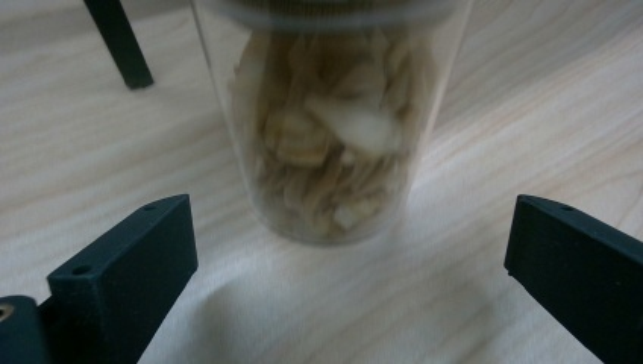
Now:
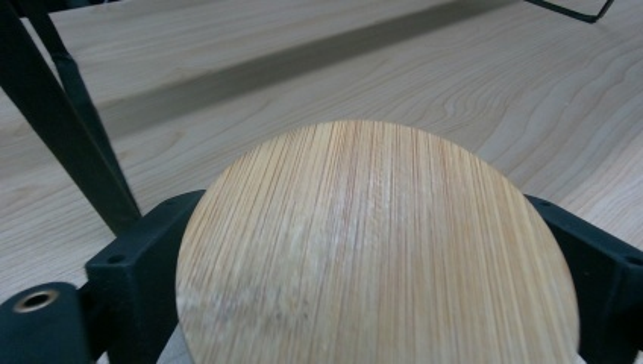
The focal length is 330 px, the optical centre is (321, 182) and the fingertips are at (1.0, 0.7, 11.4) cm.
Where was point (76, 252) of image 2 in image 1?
[88, 99]
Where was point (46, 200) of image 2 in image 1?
[61, 64]
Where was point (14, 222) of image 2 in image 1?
[33, 78]
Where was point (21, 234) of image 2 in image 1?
[39, 85]
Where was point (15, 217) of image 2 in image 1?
[34, 75]
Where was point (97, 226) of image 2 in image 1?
[109, 81]
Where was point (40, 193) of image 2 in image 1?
[54, 59]
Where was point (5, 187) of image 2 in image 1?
[23, 55]
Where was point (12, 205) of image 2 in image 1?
[31, 66]
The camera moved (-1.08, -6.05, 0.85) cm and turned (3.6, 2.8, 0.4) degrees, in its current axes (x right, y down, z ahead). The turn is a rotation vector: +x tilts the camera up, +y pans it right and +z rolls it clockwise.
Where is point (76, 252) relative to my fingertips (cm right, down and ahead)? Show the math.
In image 1: (88, 99)
Lens distortion: small
With the camera's turn undone = (88, 99) rotated by (-3.6, -2.8, -0.4) degrees = (66, 120)
Parallax in y = 120 - 252 = -132 px
Pixels from centre = 120 - 182 = -62 px
Depth = (focal length * move down - pixels from centre * move ahead) / parallax = (330 * (-6.05) - (-62) * 0.85) / (-132) = (-1996.5 - (-52.7)) / (-132) = -1943.8 / (-132) = 14.7 cm
Right of the camera = (x - centre x) * depth / focal length = (76 - 321) * 14.7 / 330 = -10.9 cm
Down from the camera = (y - centre y) * depth / focal length = (252 - 182) * 14.7 / 330 = 3.1 cm
From the fingertips = (right, down, depth) - fingertips = (-10.9, 3.1, 14.7) - (1.0, 0.7, 11.4) = (-11.9, 2.4, 3.3) cm
Is that point where the fingertips would close? no
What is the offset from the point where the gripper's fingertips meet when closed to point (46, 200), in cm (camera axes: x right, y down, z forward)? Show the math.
In image 1: (61, 64)
Lens distortion: small
With the camera's turn undone = (61, 64) rotated by (-3.6, -2.8, -0.4) degrees = (39, 85)
Parallax in y = 85 - 200 = -115 px
Pixels from centre = 85 - 182 = -97 px
Depth = (focal length * move down - pixels from centre * move ahead) / parallax = (330 * (-6.05) - (-97) * 0.85) / (-115) = (-1996.5 - (-82.45)) / (-115) = -1914.05 / (-115) = 16.6 cm
Right of the camera: about -14.0 cm
Down from the camera: about 1.0 cm
From the fingertips = (right, down, depth) - fingertips = (-14.0, 1.0, 16.6) - (1.0, 0.7, 11.4) = (-15.0, 0.3, 5.2) cm
Is that point where the fingertips would close? no
